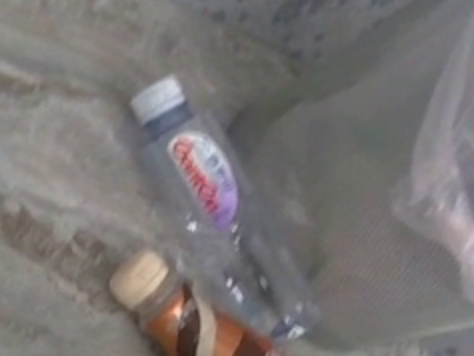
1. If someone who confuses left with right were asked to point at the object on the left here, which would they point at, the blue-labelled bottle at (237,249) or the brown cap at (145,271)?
the blue-labelled bottle
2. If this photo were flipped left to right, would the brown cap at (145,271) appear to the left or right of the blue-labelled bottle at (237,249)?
right
